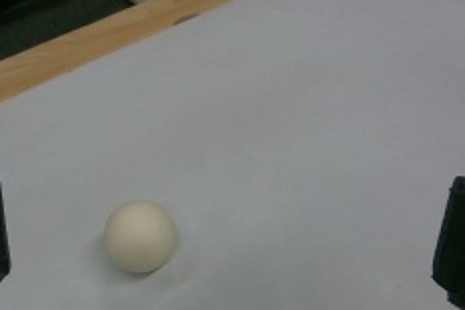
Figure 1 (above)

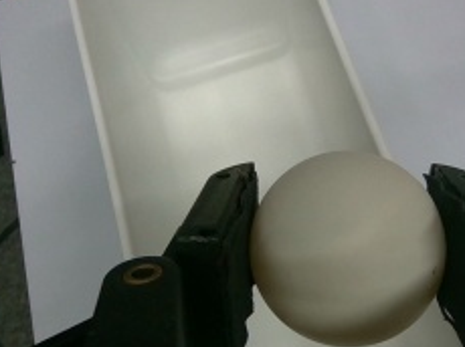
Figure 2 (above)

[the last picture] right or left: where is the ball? right
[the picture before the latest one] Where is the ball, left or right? left
